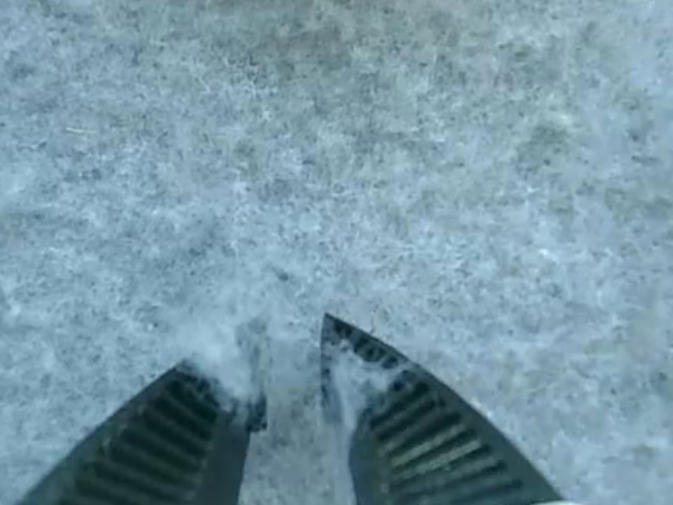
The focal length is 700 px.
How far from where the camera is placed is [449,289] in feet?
0.427

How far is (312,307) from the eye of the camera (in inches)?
5.16

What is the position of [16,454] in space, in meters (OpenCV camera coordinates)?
(-0.061, 0.038, 0.133)

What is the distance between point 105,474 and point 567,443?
0.267 feet

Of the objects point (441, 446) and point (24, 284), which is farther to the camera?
point (24, 284)

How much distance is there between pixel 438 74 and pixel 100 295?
7.6cm

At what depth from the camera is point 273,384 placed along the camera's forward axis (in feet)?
0.430

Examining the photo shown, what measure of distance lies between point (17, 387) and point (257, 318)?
4.8 centimetres

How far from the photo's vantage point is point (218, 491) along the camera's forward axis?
0.101 meters

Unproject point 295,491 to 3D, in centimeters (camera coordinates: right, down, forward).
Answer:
(-0.8, 4.4, 13.0)

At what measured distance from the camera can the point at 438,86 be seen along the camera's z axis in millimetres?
131

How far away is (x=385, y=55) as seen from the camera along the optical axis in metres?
0.131

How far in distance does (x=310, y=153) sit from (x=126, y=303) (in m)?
0.045

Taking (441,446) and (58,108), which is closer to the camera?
(441,446)

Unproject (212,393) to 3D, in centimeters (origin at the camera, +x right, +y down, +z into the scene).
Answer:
(-2.0, 2.3, 11.4)

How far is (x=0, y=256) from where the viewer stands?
134mm

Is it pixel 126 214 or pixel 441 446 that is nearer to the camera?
pixel 441 446

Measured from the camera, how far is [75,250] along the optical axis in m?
0.133

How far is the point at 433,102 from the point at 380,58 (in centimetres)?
1.3

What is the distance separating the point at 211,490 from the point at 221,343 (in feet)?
0.124

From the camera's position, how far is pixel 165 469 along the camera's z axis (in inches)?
3.66
